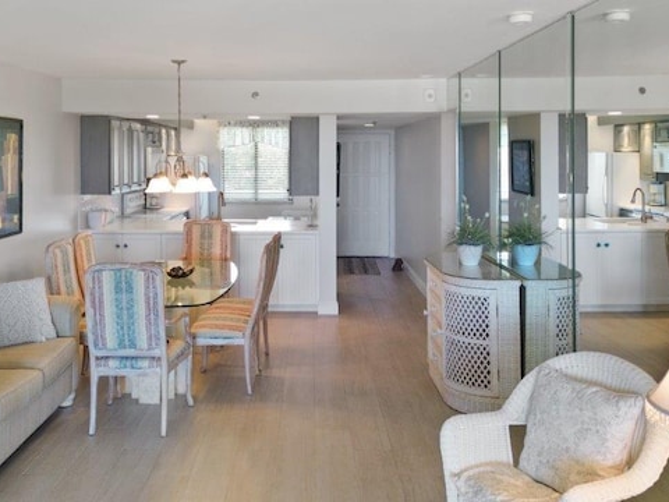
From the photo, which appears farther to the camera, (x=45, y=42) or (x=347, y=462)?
(x=45, y=42)

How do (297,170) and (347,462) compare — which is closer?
(347,462)

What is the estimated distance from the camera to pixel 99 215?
7.62m

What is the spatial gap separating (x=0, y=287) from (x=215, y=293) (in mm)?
1324

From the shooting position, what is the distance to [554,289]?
438cm

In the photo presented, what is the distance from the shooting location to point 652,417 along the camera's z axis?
243 centimetres

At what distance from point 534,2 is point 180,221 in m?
6.06

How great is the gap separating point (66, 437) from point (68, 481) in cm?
65

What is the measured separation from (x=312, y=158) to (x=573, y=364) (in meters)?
5.08

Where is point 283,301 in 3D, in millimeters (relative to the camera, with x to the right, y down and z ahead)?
(-521, 521, 7805)

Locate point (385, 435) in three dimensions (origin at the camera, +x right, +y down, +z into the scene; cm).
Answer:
(29, 105, 438)

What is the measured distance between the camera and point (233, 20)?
4069 mm

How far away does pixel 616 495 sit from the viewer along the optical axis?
2398 mm

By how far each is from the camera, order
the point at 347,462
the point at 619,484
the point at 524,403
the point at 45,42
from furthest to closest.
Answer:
1. the point at 45,42
2. the point at 347,462
3. the point at 524,403
4. the point at 619,484

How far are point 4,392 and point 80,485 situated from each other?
587mm

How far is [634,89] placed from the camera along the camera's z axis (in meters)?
3.46

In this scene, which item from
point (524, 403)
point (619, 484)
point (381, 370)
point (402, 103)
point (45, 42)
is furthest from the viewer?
point (402, 103)

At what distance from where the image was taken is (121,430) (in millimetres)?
4413

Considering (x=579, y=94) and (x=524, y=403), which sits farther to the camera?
(x=579, y=94)

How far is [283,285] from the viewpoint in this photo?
25.5 ft

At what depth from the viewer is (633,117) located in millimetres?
3385

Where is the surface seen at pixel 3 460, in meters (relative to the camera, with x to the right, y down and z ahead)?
(-1.64, 1.04, 3.71)

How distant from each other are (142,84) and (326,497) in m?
4.75
